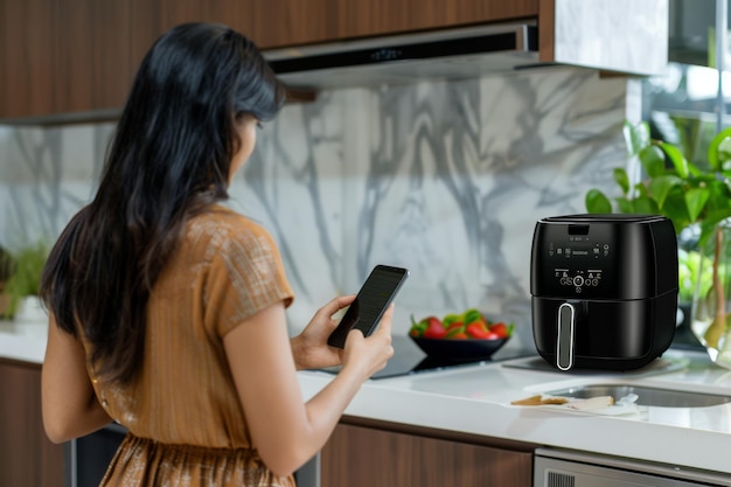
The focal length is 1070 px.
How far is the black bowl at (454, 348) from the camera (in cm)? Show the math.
Edges: (410, 338), (508, 339)
Real size ≈ 21.1 cm
Size in pixels = sqrt((508 - 410)^2 + (339 - 338)^2) = 98 px
Distance from the camera = focal length * real size / size in pixels = 1070 * 21.1 / 98 = 230.4 cm
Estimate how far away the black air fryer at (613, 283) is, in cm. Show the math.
Edges: (603, 214), (603, 369)
Real size ≈ 27.8 cm
Size in pixels = 369 - 214 = 155 px
Distance from the camera = focal length * real size / size in pixels = 1070 * 27.8 / 155 = 191.9 cm
